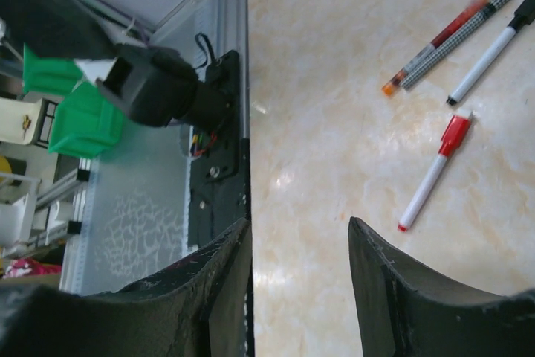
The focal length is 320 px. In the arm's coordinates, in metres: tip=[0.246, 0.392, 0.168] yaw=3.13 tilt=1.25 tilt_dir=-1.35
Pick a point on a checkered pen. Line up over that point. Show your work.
Checkered pen: at (478, 18)
Where the gripper would land: (408, 250)
Error right in the picture: about 0.084 m
Error up in the picture: about 0.188 m
Picture right, in the arm's axes = (cos(yaw), sin(yaw)) = (cos(3.13), sin(3.13)) = (-1.000, 0.012)
Picture up, in the arm's axes = (-sin(yaw), cos(yaw)) = (-0.012, -1.000)
Move = error right * picture right + error up * picture up = 0.084 * (-1.000, 0.012) + 0.188 * (-0.012, -1.000) = (-0.086, -0.187) m
New position = tip + move = (0.246, 0.392) + (-0.086, -0.187) = (0.160, 0.205) m
Distance to move = sqrt((-0.086)^2 + (-0.187)^2) = 0.206 m
Lined up before the move (within 0.02 m)? 0.206 >= 0.02, so no
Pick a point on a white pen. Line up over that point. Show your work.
White pen: at (458, 126)
Where the gripper would land: (408, 250)
Error right in the picture: about 0.056 m
Error up in the picture: about 0.093 m
Picture right, in the arm's axes = (cos(yaw), sin(yaw)) = (cos(3.13), sin(3.13)) = (-1.000, 0.012)
Picture up, in the arm's axes = (-sin(yaw), cos(yaw)) = (-0.012, -1.000)
Move = error right * picture right + error up * picture up = 0.056 * (-1.000, 0.012) + 0.093 * (-0.012, -1.000) = (-0.057, -0.092) m
New position = tip + move = (0.246, 0.392) + (-0.057, -0.092) = (0.189, 0.300) m
Distance to move = sqrt((-0.057)^2 + (-0.092)^2) = 0.108 m
Lined up before the move (within 0.02 m)? 0.108 >= 0.02, so no
